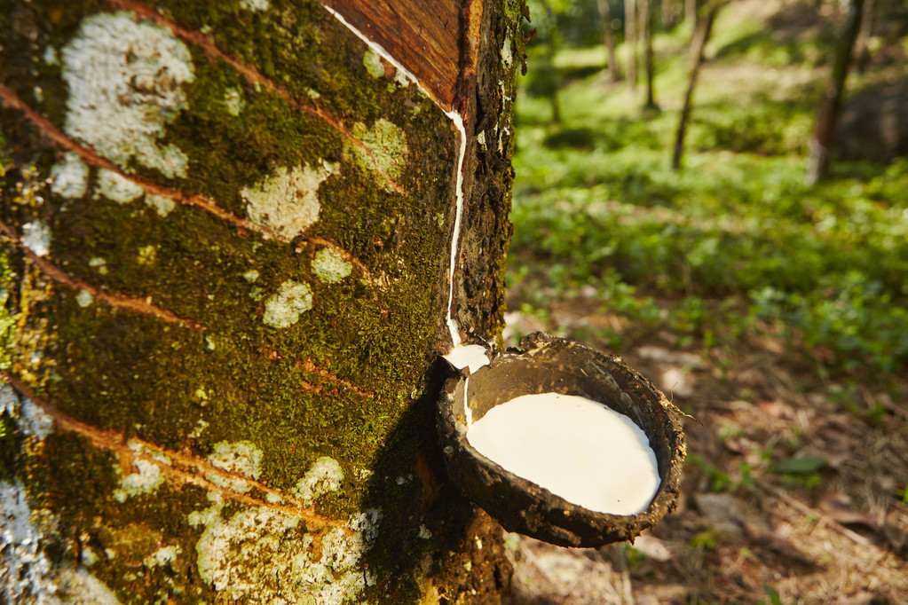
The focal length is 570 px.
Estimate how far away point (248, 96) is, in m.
0.268
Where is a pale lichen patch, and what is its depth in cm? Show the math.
Pixel: (127, 89)
Opposite edges: (106, 12), (149, 167)
Size in pixels = √((149 - 106)² + (167 - 12)²) = 161 px
Actual size ≈ 6.8 cm
Distance = focal length · actual size / size in pixels = 570 · 6.8 / 161 = 24.1 cm
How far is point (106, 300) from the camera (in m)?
0.263
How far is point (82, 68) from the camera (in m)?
0.239
